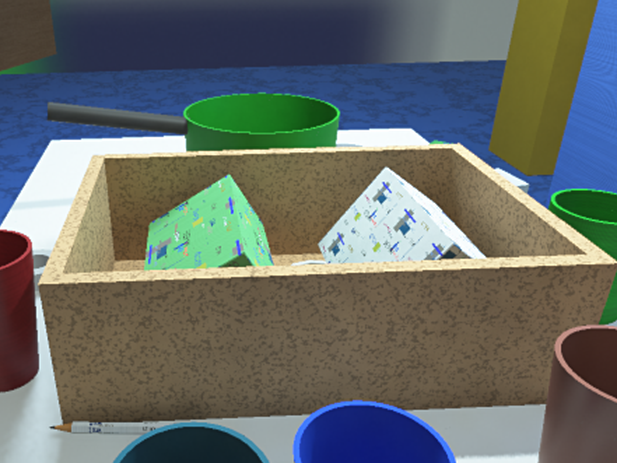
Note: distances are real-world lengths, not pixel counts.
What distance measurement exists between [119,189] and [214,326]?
262 mm

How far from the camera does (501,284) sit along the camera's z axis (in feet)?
1.393

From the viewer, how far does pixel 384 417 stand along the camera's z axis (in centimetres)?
33.5

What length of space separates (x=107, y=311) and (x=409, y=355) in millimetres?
213

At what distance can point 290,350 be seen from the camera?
41.8cm

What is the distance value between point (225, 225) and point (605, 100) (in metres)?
0.870

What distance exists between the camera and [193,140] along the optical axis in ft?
2.409

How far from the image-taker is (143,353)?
0.398m

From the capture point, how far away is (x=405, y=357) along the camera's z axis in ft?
1.438

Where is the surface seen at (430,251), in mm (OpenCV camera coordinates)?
(87, 15, 459)

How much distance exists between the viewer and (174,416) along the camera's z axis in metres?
0.426

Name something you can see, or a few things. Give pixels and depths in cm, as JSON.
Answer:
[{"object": "pencil", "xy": [111, 427], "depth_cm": 40.6}, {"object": "cup", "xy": [612, 437], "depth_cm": 33.3}]

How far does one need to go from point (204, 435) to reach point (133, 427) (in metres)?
0.145

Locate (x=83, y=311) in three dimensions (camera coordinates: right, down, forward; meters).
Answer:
(-0.147, 0.052, 0.375)

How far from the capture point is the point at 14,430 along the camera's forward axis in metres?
0.404
